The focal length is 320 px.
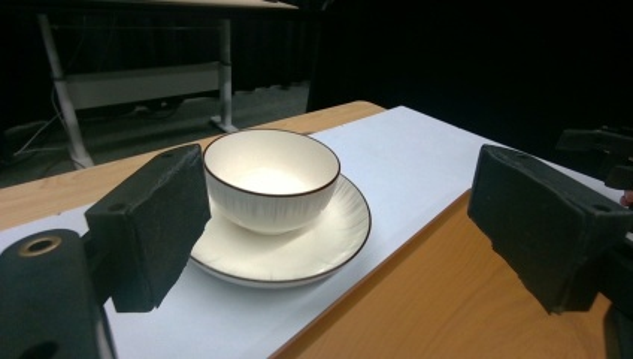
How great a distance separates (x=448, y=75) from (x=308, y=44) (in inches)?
71.27

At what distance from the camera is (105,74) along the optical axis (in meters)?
1.380

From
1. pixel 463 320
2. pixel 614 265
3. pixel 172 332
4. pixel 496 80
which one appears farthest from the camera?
pixel 496 80

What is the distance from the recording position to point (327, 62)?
142.8cm

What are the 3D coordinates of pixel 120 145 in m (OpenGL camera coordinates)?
(-0.964, 0.163, -1.590)

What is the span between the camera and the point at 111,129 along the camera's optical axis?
171.6 centimetres

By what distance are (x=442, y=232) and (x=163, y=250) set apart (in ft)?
1.025

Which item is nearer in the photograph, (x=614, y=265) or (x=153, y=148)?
(x=614, y=265)

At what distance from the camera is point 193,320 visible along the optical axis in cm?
21.9

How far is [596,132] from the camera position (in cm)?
38.2

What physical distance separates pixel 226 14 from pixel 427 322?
3.644 ft

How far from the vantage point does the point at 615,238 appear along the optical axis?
0.062 m

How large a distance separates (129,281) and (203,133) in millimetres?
1866

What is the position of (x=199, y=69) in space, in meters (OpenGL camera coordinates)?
(-0.601, 0.567, -1.674)

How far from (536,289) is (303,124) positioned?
1.727 ft

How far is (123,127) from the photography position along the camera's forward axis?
174.4 centimetres

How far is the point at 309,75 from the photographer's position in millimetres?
2739

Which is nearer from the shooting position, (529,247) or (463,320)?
(529,247)

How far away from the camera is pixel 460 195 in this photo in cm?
38.0

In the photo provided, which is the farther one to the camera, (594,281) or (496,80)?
(496,80)

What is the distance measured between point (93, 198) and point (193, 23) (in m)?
1.524

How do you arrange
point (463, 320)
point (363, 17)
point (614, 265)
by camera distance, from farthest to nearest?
point (363, 17)
point (463, 320)
point (614, 265)

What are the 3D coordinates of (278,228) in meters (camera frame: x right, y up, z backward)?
(-0.029, -0.039, -0.254)
